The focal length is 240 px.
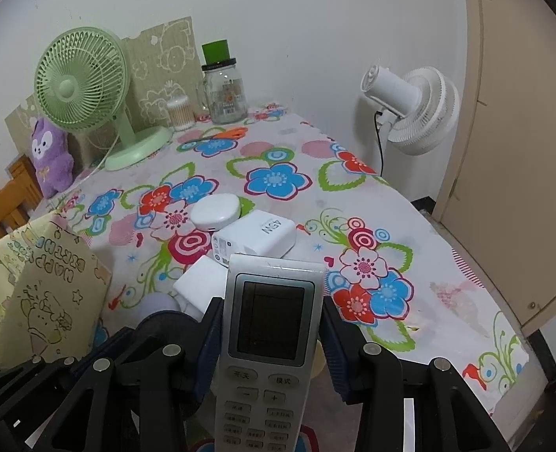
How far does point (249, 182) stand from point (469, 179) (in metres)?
1.124

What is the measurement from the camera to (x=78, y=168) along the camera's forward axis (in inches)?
19.63

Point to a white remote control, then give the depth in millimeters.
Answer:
(269,350), 97 millimeters

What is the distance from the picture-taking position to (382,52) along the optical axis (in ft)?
1.908

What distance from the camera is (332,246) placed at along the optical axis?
212mm

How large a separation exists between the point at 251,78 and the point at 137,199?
44.6 cm

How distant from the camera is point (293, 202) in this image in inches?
10.37

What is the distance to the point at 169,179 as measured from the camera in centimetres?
33.8

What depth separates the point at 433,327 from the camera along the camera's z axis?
144 millimetres

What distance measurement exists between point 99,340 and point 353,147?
2.847 feet

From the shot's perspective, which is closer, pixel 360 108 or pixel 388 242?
pixel 388 242

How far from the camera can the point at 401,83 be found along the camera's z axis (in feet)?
1.635

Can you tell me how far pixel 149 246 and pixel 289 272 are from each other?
0.200m

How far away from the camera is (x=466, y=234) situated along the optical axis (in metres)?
0.990

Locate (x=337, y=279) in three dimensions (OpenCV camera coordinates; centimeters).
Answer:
(4.8, 4.3, 18.7)

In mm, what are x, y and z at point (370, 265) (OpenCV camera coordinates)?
(79, 32, 193)

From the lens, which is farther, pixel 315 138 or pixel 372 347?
pixel 315 138
